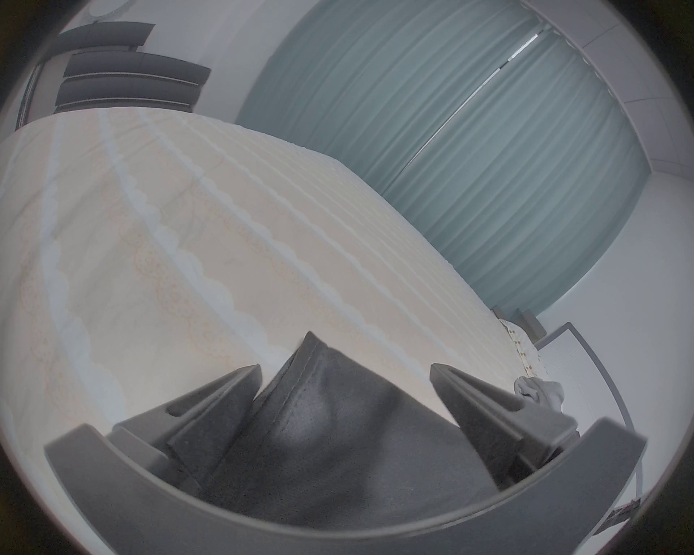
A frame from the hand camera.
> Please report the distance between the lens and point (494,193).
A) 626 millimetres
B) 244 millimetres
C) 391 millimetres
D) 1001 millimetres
D
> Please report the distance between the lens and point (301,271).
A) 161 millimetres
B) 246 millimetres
A
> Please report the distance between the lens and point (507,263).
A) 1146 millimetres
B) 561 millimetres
A
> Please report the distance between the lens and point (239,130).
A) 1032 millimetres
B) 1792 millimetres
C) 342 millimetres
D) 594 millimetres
C
